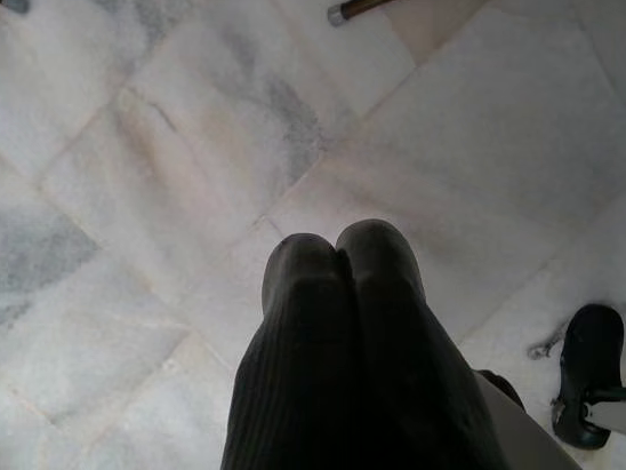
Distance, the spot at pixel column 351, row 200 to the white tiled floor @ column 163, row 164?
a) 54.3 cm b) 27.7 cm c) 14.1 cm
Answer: b)
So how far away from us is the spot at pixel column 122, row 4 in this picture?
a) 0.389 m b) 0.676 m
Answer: b)
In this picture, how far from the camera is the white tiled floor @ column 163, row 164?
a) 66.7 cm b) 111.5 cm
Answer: a)
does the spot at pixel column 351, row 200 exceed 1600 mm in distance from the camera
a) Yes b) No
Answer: b)
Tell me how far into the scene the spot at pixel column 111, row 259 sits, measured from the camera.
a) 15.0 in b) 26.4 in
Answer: b)
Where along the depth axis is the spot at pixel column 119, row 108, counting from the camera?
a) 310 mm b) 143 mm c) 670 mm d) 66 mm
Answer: c)
